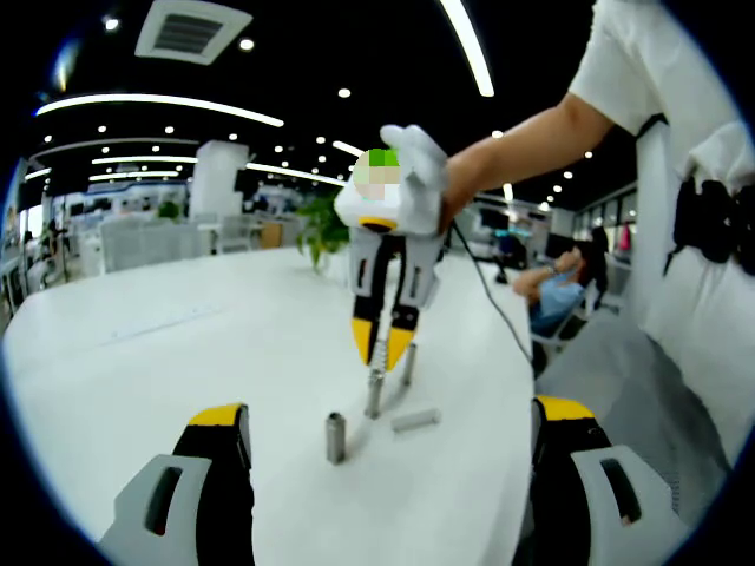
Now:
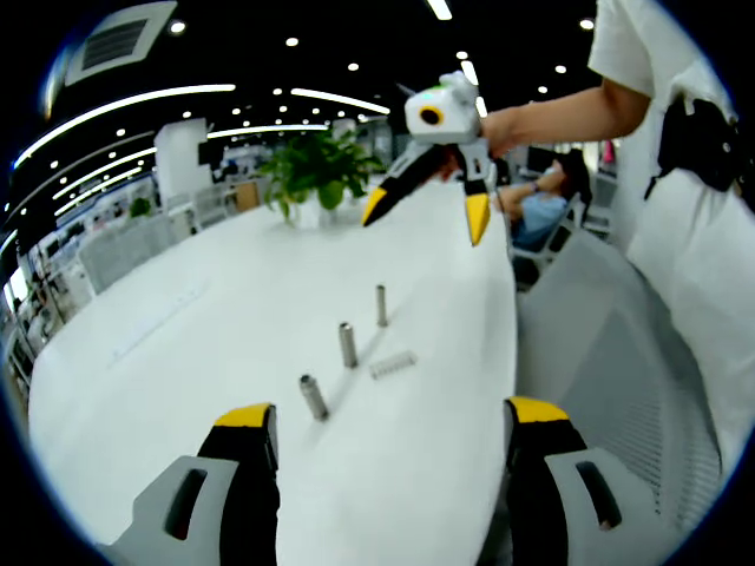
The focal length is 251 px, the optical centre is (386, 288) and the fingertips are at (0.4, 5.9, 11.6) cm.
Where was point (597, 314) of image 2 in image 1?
[615, 380]
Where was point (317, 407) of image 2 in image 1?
[337, 448]
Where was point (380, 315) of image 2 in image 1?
[406, 373]
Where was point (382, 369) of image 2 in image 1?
[404, 425]
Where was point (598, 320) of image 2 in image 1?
[616, 385]
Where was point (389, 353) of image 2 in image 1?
[413, 410]
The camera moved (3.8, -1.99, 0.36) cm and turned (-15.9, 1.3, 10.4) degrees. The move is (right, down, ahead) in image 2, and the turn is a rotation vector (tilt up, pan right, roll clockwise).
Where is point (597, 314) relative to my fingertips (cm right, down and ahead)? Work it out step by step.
Match in image 1: (615, 380)
Lens distortion: too large to triangulate
Estimated depth ≈ 20.2 cm
Right of the camera ≈ 23.1 cm
Down from the camera ≈ 2.9 cm
Offset = (right, down, depth) − fingertips = (23.1, 2.9, 20.2) − (0.4, 5.9, 11.6) = (22.7, -3.0, 8.6) cm
Between the fingers? no
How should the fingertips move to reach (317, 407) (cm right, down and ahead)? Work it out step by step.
Match in image 1: (337, 448)
Lens distortion: too large to triangulate
Estimated depth ≈ 20.4 cm
Right of the camera ≈ -6.2 cm
Down from the camera ≈ 10.8 cm
Offset = (right, down, depth) − fingertips = (-6.2, 10.8, 20.4) − (0.4, 5.9, 11.6) = (-6.6, 4.9, 8.8) cm
Between the fingers? no
